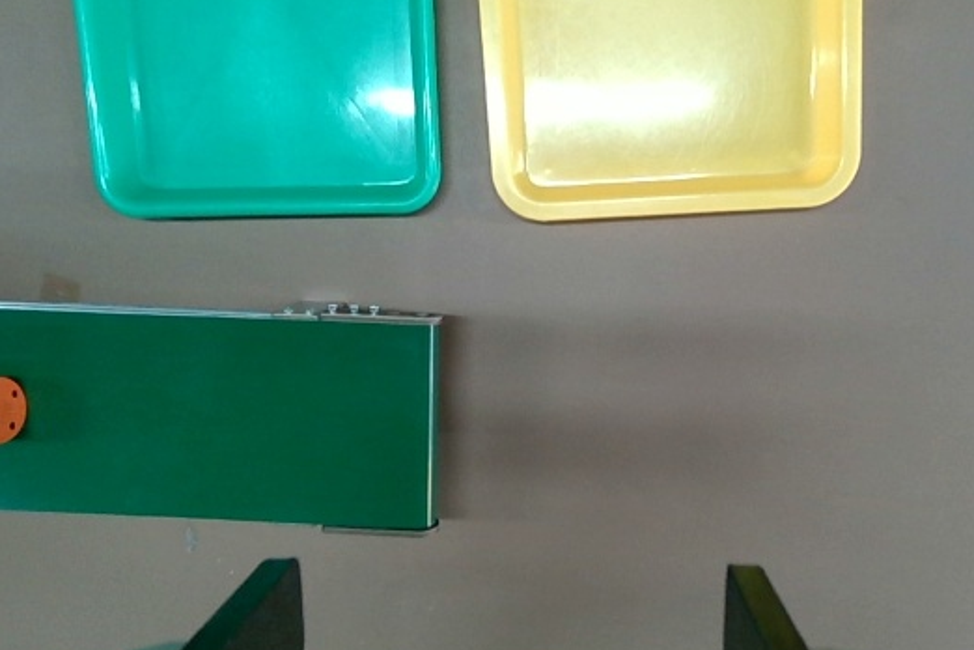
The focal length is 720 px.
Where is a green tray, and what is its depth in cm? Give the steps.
Pixel: (254, 8)
Edges: (80, 43), (434, 37)
Size in the image = √((434 - 80)² + (43 - 37)²) = 354 px
Physical size ≈ 25.2 cm
Distance = focal length · physical size / size in the image = 720 · 25.2 / 354 = 51.3 cm
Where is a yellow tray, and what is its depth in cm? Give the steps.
Pixel: (672, 8)
Edges: (484, 43), (861, 43)
Size in the image = 861 - 484 = 377 px
Physical size ≈ 26.7 cm
Distance = focal length · physical size / size in the image = 720 · 26.7 / 377 = 51.0 cm
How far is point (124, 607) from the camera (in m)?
0.603
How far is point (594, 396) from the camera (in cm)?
57.0
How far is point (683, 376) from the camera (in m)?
0.567
